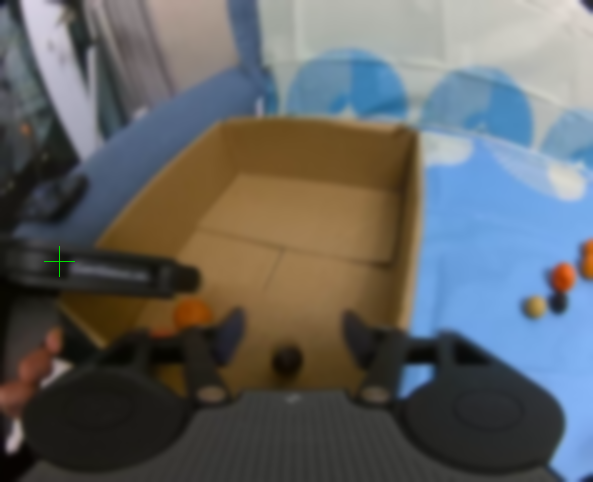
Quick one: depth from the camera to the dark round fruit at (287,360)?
0.220 m
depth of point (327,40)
0.451 m
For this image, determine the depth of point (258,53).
0.518 m
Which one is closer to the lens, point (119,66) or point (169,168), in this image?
Point (169,168)
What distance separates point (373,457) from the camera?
0.038 m
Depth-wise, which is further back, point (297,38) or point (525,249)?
Point (297,38)
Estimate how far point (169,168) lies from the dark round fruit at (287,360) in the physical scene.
0.256 m
